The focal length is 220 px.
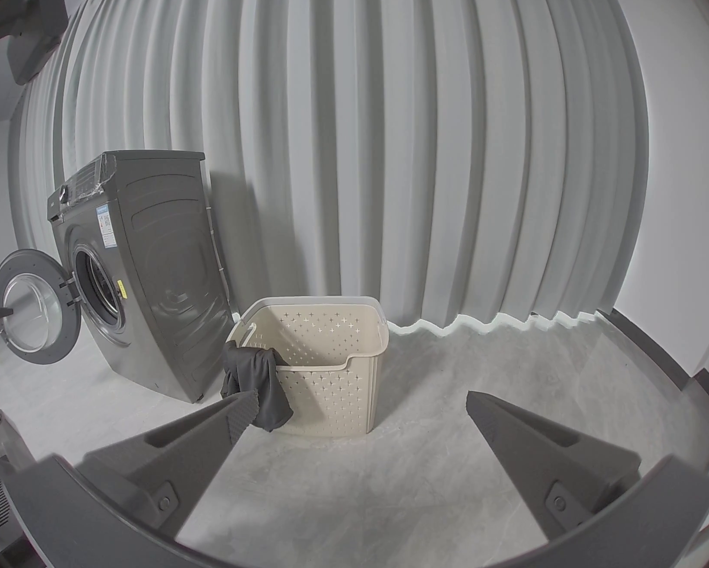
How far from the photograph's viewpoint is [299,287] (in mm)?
1096

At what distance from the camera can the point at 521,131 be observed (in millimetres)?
643

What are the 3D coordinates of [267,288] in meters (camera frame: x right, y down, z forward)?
(-0.416, 0.023, 1.039)

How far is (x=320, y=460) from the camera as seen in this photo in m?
0.532

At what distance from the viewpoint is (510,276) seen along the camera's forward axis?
97.1cm

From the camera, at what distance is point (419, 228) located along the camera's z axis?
34.65 inches

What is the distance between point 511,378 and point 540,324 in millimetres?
534

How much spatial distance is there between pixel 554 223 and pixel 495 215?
0.979ft

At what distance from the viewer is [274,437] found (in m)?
0.592

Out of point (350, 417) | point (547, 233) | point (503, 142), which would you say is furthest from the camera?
point (547, 233)

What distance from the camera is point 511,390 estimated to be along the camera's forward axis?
2.265 ft

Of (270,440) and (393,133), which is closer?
(270,440)

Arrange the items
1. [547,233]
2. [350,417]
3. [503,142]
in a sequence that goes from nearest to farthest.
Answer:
[350,417]
[503,142]
[547,233]

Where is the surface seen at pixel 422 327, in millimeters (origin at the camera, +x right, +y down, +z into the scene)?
(349, 222, 1105)

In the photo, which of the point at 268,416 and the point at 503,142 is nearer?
the point at 268,416

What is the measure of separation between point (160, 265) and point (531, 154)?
4.702 ft

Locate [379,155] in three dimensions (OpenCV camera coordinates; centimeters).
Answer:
(9.8, -50.2, 79.9)

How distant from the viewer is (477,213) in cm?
87.3

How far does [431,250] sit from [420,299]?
0.785 feet

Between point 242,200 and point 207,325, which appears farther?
point 242,200

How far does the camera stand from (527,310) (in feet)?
3.258

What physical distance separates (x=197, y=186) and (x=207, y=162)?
0.693 ft

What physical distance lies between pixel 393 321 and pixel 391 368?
0.282 meters
